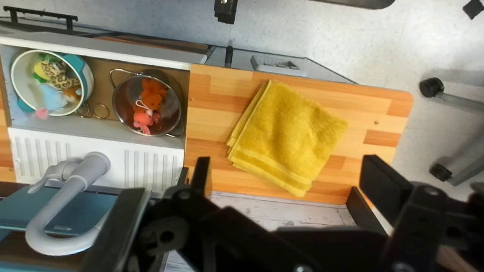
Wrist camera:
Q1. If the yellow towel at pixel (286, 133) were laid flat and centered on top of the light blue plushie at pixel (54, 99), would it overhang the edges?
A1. Yes.

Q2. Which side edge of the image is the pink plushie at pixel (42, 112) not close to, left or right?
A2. Right.

